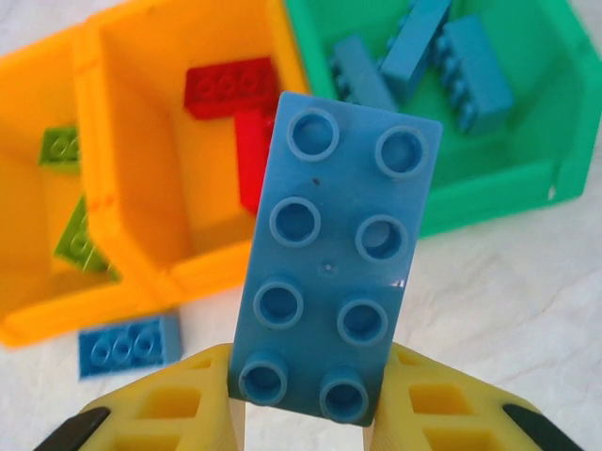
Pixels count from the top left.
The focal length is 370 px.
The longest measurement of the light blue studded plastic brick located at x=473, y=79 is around 3 inches.
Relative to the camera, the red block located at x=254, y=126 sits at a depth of 9 inches.
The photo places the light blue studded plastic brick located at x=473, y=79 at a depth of 8 inches.
